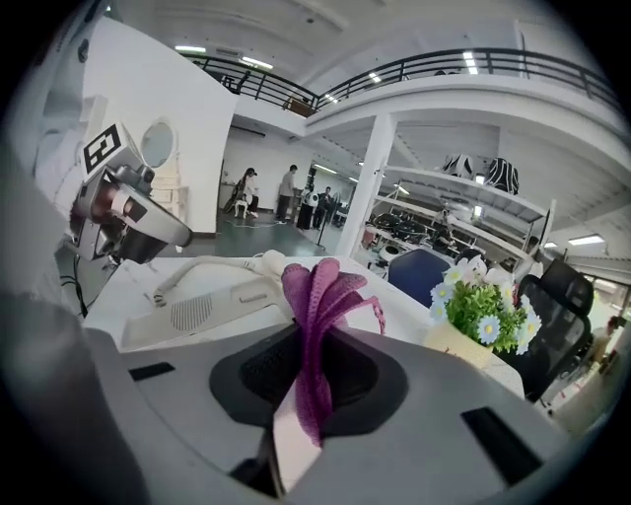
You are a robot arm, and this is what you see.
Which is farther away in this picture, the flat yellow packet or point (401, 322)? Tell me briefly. I can't spot any flat yellow packet.
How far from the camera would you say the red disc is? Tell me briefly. I can't see the red disc here.
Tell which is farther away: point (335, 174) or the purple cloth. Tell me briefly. Point (335, 174), I'd say.
